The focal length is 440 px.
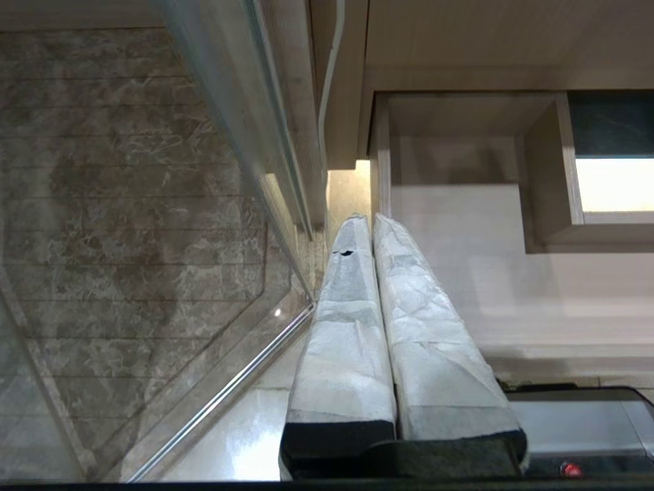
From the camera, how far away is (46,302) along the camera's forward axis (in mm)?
862

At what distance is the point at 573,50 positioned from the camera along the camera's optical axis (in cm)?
47.3

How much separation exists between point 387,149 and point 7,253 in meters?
0.80

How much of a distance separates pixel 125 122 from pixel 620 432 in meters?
1.07

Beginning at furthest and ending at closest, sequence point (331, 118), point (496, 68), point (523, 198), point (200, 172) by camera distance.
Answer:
1. point (200, 172)
2. point (523, 198)
3. point (331, 118)
4. point (496, 68)

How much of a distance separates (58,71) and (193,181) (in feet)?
1.38

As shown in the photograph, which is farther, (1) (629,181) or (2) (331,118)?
(1) (629,181)

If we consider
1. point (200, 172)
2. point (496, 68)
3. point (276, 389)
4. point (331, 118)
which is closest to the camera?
point (496, 68)

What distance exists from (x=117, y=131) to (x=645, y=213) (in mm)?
977

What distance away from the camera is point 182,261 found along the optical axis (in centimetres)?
88.7

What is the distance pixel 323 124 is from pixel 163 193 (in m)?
0.47

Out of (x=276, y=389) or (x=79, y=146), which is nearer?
(x=276, y=389)

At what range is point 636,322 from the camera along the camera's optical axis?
2.096 feet

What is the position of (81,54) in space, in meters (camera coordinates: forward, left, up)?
(1.005, 0.560, 0.434)

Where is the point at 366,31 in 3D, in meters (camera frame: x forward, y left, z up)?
(0.446, -0.039, 0.216)

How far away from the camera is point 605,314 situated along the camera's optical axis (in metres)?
0.64

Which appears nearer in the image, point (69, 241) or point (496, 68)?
point (496, 68)

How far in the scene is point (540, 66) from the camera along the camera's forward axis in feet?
1.64

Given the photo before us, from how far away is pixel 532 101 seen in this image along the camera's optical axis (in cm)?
58.7

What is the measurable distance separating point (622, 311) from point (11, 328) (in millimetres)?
1071

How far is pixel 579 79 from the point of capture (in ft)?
1.72

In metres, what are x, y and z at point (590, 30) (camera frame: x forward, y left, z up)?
(0.442, -0.266, 0.217)

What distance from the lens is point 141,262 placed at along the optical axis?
885mm
